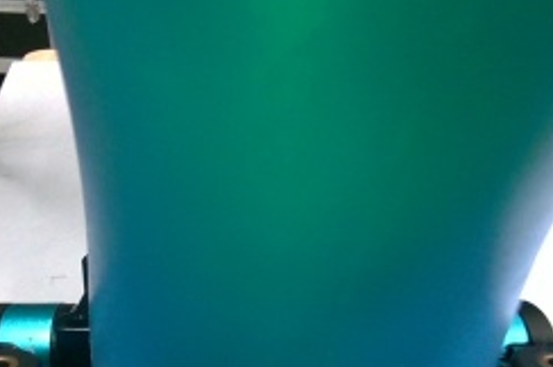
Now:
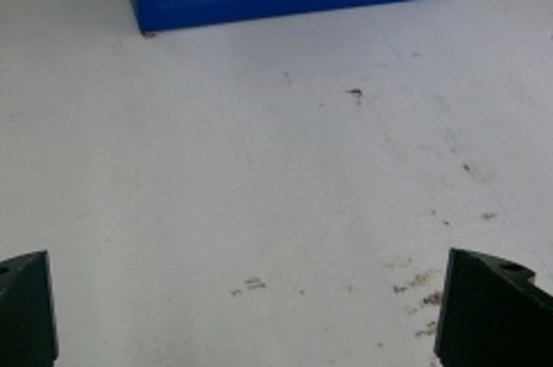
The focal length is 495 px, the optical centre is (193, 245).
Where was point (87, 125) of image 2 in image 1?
hidden
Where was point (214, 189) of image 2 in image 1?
out of view
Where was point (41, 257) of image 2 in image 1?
on the gripper
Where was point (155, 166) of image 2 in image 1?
hidden
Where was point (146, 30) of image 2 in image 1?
hidden
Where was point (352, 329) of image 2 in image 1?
out of view
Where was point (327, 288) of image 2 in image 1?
out of view
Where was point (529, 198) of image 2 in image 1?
out of view
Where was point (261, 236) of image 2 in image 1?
out of view
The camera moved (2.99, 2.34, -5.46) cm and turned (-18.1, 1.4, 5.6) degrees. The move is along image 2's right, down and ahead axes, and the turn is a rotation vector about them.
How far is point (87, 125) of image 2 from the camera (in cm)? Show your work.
Same point in image 1: hidden, so can't triangulate
Depth by eye ≈ 27.6 cm
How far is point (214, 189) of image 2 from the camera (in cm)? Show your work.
Same point in image 1: out of view, so can't triangulate
Depth by eye ≈ 25.4 cm
